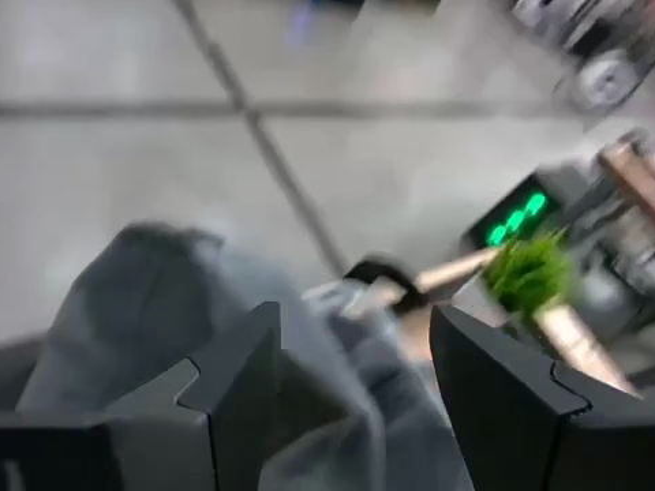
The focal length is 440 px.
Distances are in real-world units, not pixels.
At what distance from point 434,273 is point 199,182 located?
4.162 ft

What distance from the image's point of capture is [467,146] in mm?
2933

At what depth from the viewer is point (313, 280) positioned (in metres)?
1.665

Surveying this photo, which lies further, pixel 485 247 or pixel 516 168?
pixel 516 168

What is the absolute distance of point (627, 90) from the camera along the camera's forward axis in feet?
13.939

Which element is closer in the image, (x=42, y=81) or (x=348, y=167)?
(x=42, y=81)

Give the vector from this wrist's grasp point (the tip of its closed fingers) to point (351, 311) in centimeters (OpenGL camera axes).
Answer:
(1.0, -3.3, -24.6)

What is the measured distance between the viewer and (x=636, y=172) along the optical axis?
4.763 ft

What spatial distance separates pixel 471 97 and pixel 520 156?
0.619m

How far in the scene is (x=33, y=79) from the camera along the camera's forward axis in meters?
1.604

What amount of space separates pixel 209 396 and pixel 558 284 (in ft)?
1.839

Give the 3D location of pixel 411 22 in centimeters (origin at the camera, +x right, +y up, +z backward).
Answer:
(71.5, 190.1, -376.9)

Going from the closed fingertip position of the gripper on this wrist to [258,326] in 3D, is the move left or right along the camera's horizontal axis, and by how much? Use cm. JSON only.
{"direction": "left", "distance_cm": 2.3}

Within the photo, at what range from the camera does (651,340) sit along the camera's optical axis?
2.241 meters

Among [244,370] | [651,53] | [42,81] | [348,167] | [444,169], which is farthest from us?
[651,53]

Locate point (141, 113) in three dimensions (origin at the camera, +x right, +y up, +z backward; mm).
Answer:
(-742, 524, -1751)

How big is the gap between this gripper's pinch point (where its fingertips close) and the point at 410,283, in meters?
0.454

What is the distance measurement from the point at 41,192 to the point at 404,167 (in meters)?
1.724

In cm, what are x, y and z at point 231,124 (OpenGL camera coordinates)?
(-42.9, 53.7, -196.8)

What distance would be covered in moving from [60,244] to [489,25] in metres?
4.961

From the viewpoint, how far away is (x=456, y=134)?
2.976 m

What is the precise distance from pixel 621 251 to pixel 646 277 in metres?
0.165

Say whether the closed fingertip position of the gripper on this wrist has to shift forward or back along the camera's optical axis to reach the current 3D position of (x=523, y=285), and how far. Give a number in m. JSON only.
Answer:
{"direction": "forward", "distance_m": 0.426}

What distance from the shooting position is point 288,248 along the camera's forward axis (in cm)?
170.2

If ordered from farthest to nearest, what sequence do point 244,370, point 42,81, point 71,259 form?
1. point 42,81
2. point 71,259
3. point 244,370

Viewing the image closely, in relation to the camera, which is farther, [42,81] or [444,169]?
[444,169]

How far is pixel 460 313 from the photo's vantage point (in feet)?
0.327
